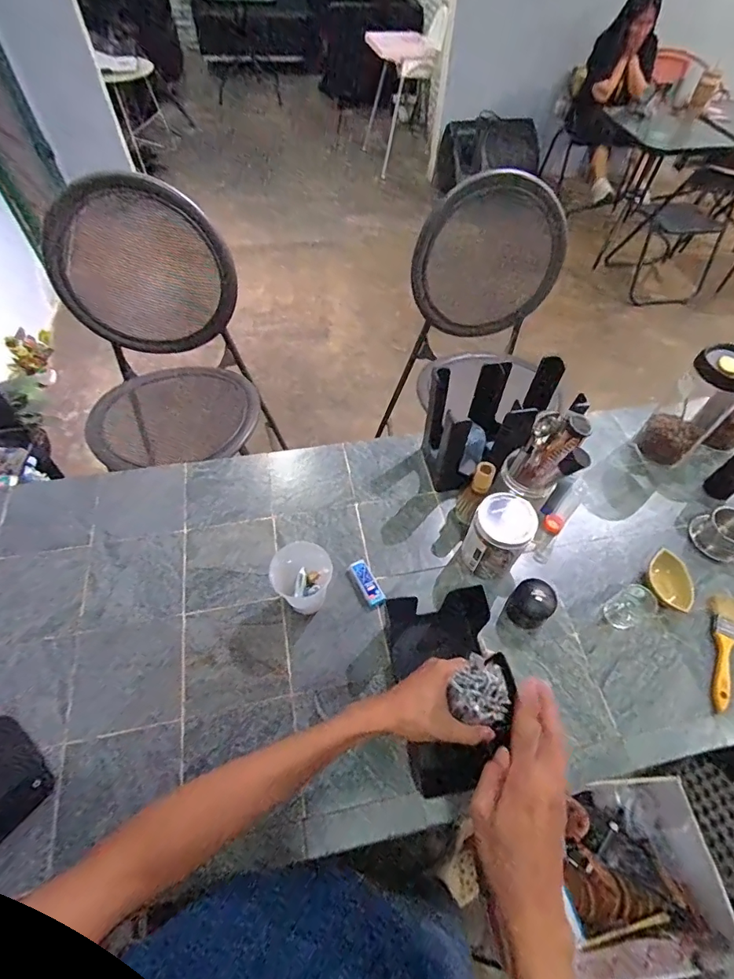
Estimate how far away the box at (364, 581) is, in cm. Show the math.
Edges: (353, 562), (379, 607)
True size: about 8.3 cm
Size in pixels = sqrt((379 - 353)^2 + (607 - 562)^2) = 52 px
Focal length: about 450 px
Distance = focal length * true size / size in pixels = 450 * 8.3 / 52 = 71.8 cm
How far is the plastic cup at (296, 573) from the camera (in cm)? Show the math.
Edges: (300, 541), (301, 614)
True size: about 11.4 cm
Size in pixels = sqrt((301 - 300)^2 + (614 - 541)^2) = 73 px
Distance = focal length * true size / size in pixels = 450 * 11.4 / 73 = 70.3 cm
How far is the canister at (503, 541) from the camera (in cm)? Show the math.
Edges: (519, 496), (481, 579)
True size: about 14.7 cm
Size in pixels = sqrt((519 - 481)^2 + (579 - 496)^2) = 91 px
Distance = focal length * true size / size in pixels = 450 * 14.7 / 91 = 72.7 cm
